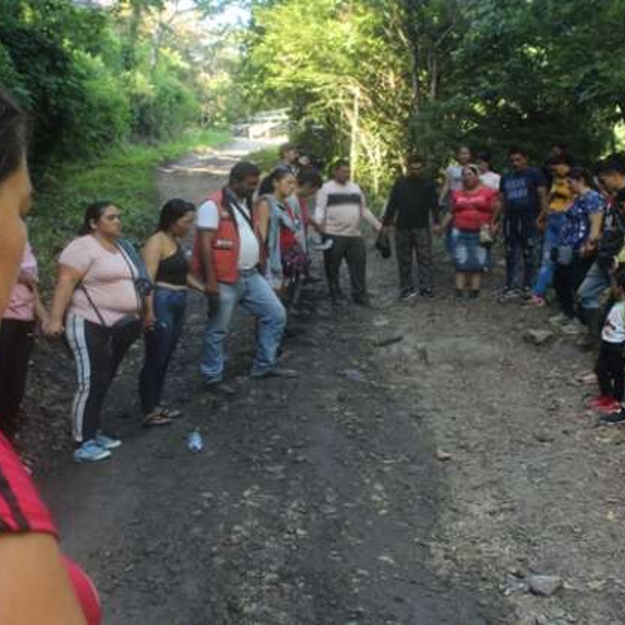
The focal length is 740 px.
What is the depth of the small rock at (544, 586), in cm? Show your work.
Opposite edges: (526, 582), (563, 584)
Physical size ≈ 19.0 cm
Size in the image = √((563 - 526)² + (584 - 582)²) = 37 px
Depth = focal length · physical size / size in the image = 740 · 19.0 / 37 = 380.0 cm
